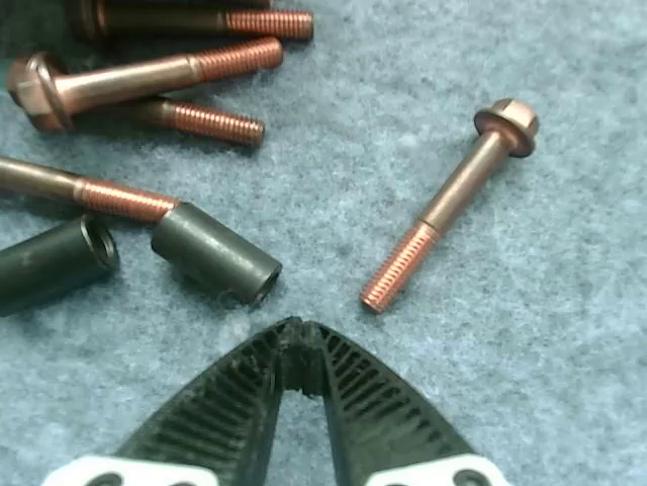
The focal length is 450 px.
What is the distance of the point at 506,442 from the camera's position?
0.439 ft

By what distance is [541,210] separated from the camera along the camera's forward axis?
0.14 meters

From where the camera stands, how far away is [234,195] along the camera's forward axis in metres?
0.14

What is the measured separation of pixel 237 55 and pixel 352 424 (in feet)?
0.37

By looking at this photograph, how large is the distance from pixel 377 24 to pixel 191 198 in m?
0.08

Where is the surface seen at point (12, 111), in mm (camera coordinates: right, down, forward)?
(-103, -42, 146)

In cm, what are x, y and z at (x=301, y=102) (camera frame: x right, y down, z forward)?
(-1.1, -4.6, 14.8)

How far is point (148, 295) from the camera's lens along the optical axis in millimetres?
138

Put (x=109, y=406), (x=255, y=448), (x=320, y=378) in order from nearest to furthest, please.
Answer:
(x=255, y=448)
(x=320, y=378)
(x=109, y=406)

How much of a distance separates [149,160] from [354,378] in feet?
0.31

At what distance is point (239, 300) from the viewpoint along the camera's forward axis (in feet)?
0.41

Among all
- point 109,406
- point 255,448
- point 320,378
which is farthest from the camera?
point 109,406

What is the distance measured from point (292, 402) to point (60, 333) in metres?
0.07

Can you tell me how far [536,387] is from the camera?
0.14 m

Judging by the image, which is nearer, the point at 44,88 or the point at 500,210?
the point at 44,88

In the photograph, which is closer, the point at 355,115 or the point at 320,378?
the point at 320,378

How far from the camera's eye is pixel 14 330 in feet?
0.44

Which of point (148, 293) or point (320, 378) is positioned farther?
point (148, 293)

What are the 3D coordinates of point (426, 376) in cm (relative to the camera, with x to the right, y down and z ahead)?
(2.7, 4.0, 13.6)

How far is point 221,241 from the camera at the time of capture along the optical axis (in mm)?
126

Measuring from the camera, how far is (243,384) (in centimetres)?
10.1

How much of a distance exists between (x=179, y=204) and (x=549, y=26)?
13.4 centimetres

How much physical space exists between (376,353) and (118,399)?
7.6cm
